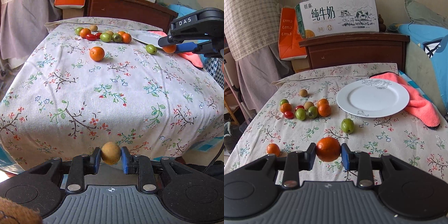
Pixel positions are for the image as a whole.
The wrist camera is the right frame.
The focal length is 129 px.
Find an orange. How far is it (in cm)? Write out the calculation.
Position in the image: (328, 149)
Edge pixels: (328, 136), (328, 162)
Size in the image = 162 − 136 = 26 px
True size ≈ 2.8 cm
Distance from the camera = focal length × true size ÷ size in the image = 129 × 2.8 ÷ 26 = 13.9 cm
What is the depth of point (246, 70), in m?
0.616
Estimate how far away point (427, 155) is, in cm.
18.0
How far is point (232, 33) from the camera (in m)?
0.463
